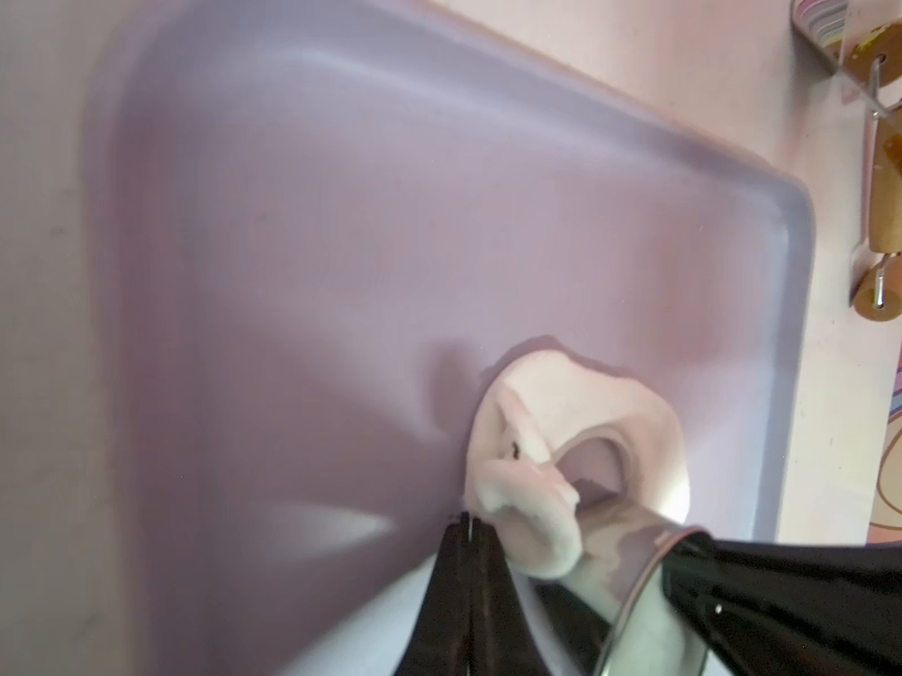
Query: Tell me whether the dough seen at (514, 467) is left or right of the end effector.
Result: Right.
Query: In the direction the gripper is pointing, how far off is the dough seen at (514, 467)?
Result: 1.1 centimeters.
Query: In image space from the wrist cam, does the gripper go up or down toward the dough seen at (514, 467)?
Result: Up.
